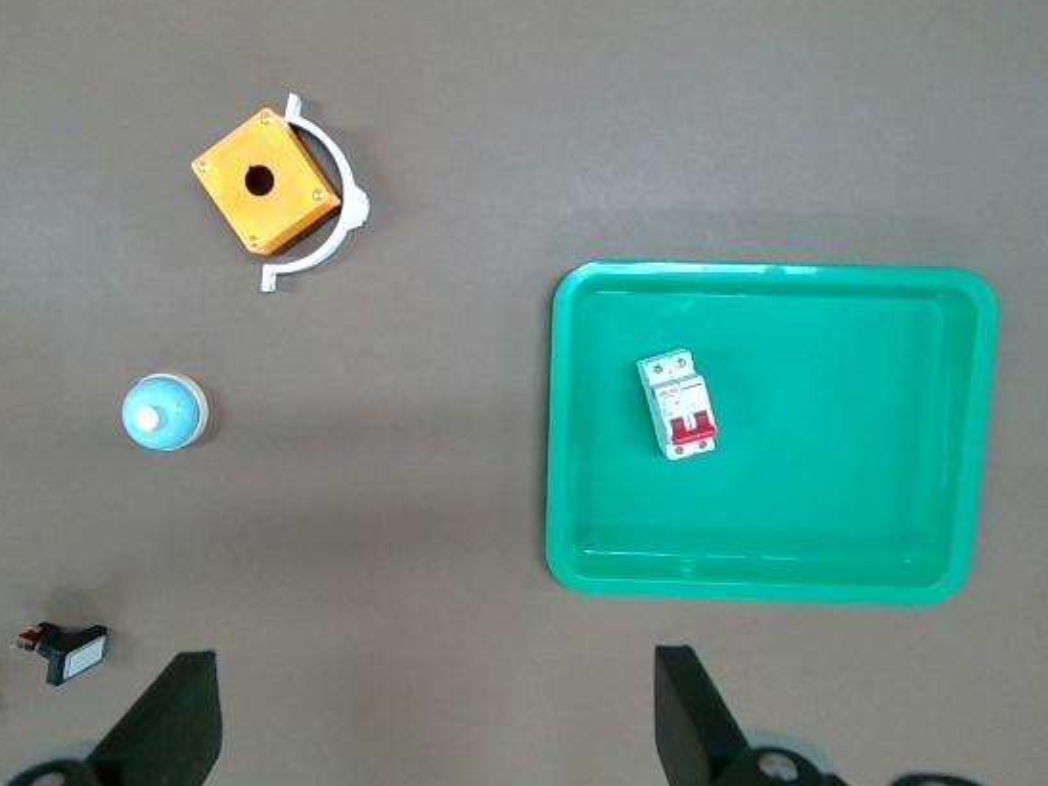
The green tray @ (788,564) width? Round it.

33 centimetres

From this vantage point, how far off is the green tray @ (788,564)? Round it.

60 centimetres

